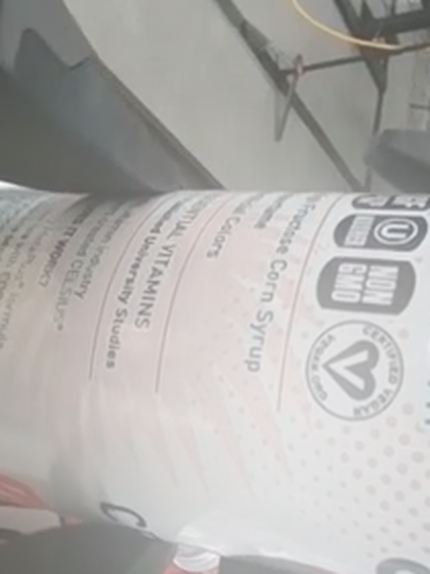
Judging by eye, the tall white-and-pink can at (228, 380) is 7.5 cm from the camera.
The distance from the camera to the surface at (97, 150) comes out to 7.8 cm.
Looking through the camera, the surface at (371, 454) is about 6.8 cm away.
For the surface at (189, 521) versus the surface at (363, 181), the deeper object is the surface at (363, 181).
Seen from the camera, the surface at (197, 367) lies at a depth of 7.7 cm.
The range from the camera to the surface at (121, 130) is 8.4 cm.
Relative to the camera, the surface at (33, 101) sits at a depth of 6.4 cm.
